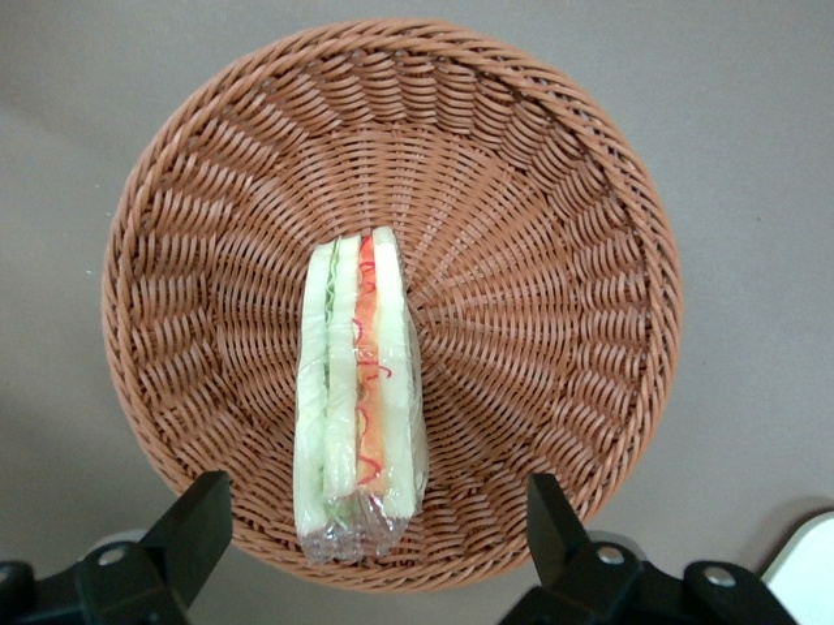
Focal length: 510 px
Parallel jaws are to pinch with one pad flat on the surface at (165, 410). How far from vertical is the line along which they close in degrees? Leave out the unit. 59
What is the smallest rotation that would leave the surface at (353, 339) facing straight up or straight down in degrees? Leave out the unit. 44
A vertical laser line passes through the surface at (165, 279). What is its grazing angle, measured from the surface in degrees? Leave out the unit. 32
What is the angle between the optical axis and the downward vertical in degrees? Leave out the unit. 8
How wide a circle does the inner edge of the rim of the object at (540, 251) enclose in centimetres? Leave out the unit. 27.2
